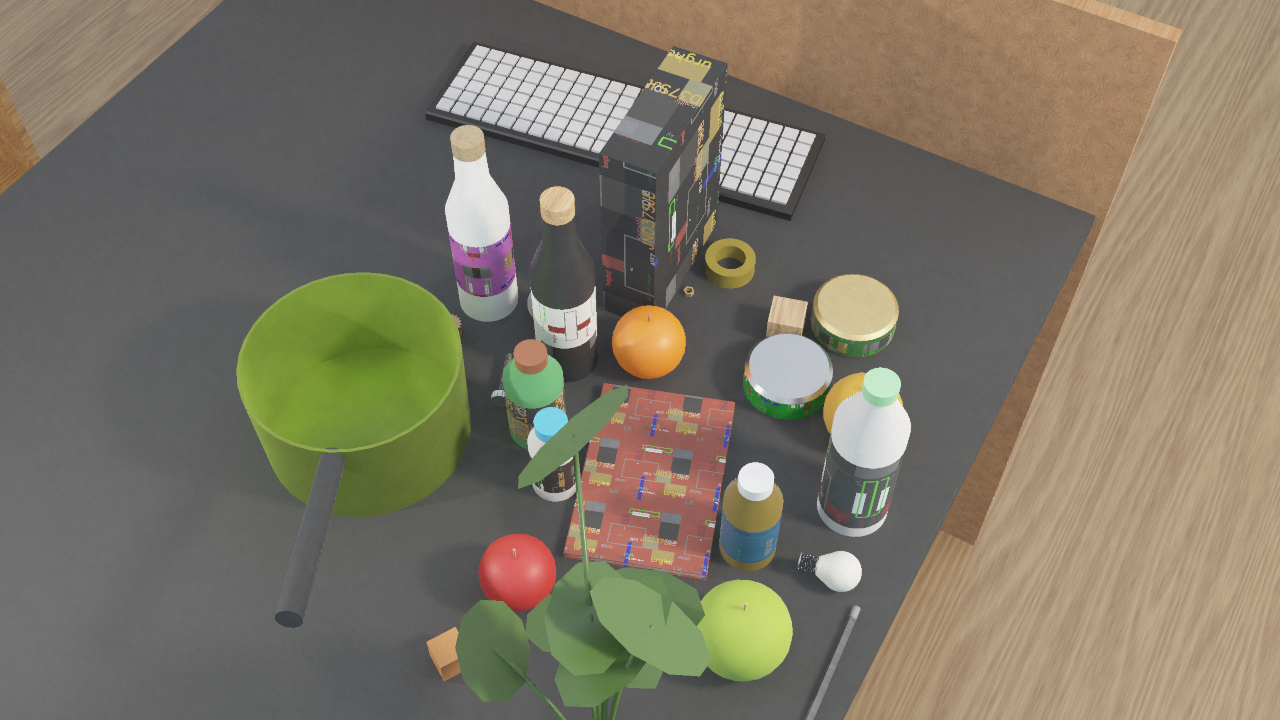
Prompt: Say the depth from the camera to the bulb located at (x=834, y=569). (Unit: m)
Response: 1.2

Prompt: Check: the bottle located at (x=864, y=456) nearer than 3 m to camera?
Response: Yes

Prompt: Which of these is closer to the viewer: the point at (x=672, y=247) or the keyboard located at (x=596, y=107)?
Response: point at (x=672, y=247)

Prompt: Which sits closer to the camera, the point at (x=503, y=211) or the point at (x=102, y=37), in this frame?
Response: point at (x=503, y=211)

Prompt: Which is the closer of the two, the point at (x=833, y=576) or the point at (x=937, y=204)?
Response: point at (x=833, y=576)

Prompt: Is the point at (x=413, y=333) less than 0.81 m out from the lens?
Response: No

